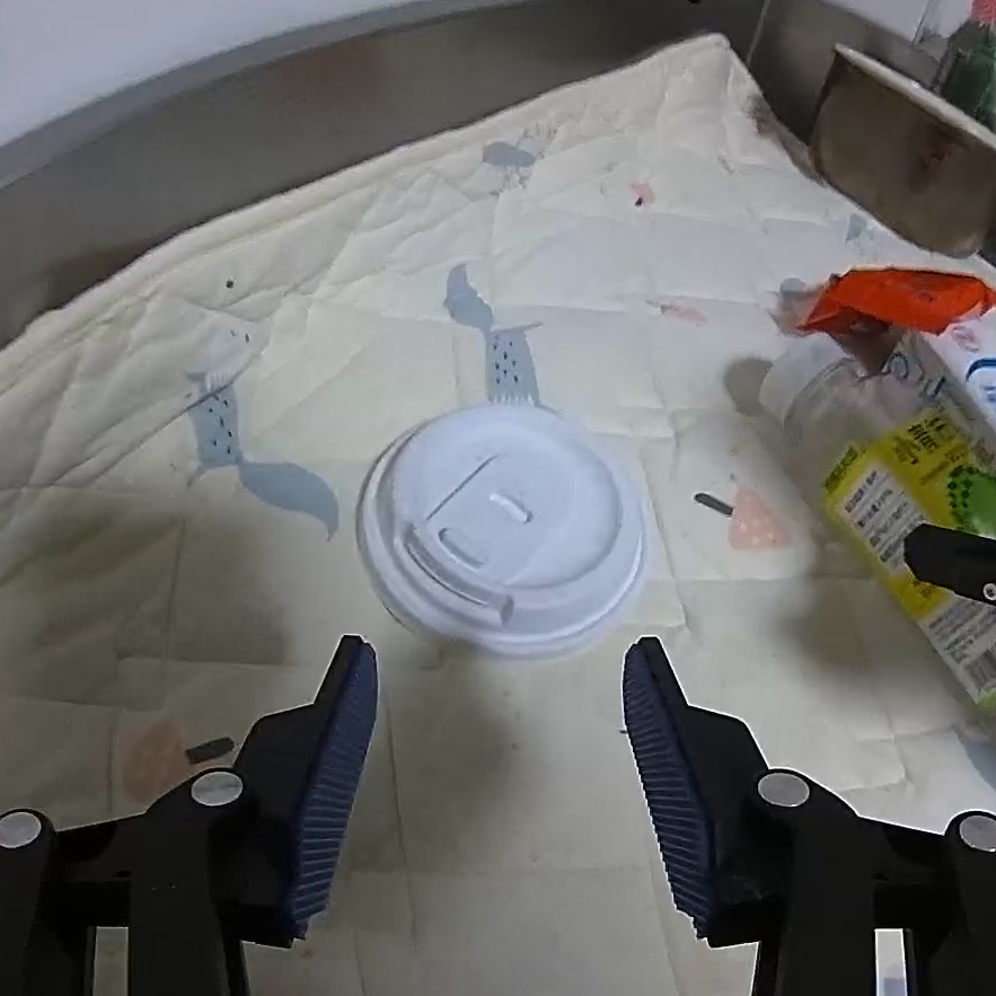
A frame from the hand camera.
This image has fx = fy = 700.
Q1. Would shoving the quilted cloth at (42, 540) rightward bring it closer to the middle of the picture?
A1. Yes.

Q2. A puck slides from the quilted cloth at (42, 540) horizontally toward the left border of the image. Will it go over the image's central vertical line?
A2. No.

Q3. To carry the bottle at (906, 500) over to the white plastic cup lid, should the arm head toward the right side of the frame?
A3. No.

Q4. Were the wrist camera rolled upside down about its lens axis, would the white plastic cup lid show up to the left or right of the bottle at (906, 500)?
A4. Right.

